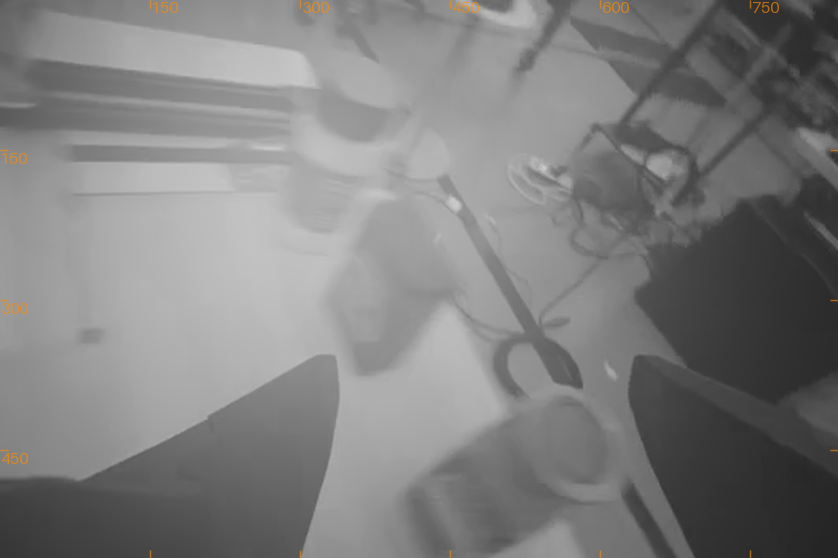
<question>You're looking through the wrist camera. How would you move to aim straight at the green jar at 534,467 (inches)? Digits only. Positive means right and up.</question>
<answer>(0.9, -2.5)</answer>
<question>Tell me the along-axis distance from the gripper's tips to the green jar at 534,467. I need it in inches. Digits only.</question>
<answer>1.8</answer>
